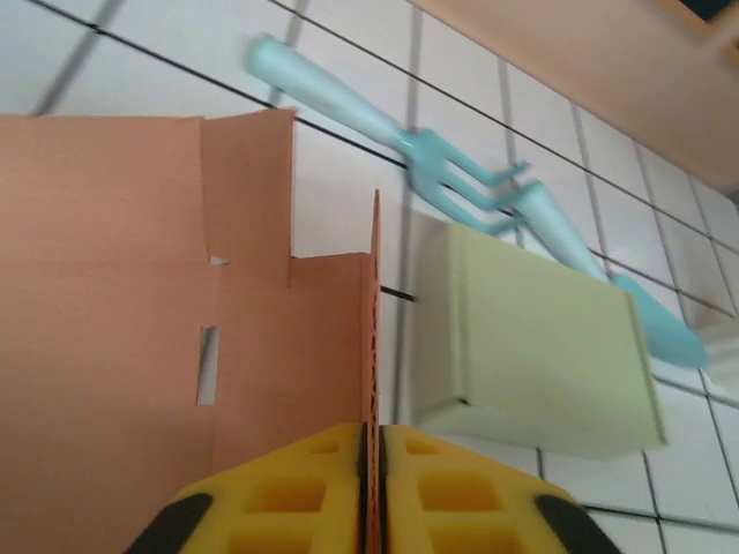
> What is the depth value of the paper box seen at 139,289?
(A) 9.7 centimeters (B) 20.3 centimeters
B
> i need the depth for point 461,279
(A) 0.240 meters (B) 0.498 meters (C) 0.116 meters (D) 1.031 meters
A
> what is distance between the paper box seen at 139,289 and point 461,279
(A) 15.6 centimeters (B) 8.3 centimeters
A
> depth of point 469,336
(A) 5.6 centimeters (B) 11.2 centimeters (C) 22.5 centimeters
C
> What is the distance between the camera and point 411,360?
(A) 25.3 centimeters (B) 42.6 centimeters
A
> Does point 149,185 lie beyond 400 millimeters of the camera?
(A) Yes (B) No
B
